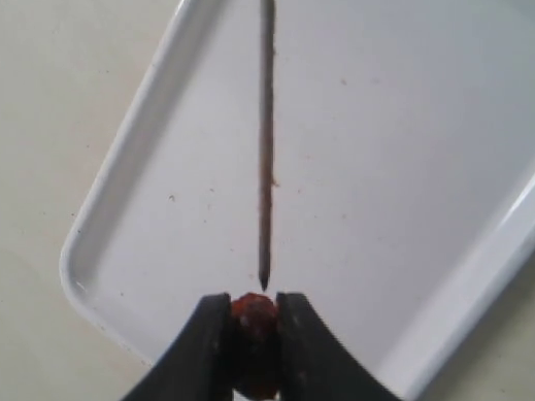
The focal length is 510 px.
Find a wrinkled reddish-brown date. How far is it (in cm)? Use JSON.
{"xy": [254, 364], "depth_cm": 10.7}
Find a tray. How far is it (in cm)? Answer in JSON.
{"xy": [428, 85], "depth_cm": 22.2}
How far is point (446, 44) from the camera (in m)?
0.218
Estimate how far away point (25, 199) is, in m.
0.307
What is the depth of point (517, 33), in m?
0.208
